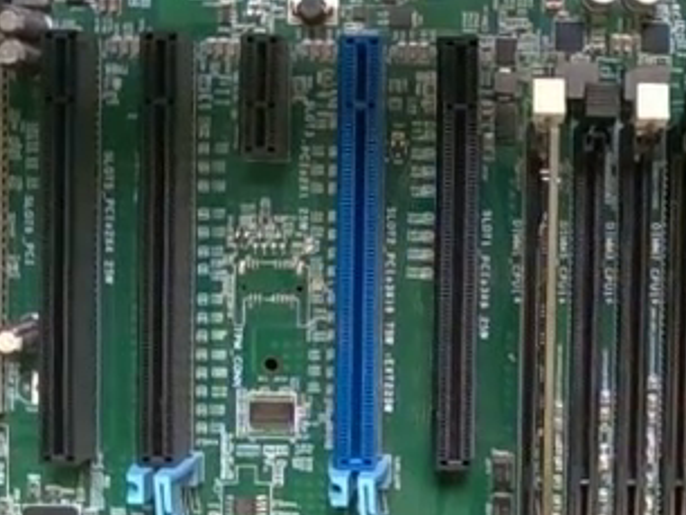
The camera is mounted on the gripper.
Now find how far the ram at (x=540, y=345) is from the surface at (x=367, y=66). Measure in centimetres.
About 7.0 centimetres

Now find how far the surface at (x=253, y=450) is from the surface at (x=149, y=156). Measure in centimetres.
About 6.7 centimetres

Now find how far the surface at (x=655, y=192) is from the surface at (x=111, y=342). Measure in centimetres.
About 12.3 centimetres

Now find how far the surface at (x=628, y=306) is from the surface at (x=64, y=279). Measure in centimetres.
About 12.0 centimetres

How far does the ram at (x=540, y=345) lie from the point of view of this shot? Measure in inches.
About 7.5 inches

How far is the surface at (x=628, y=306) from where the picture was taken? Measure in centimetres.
About 18.6 centimetres

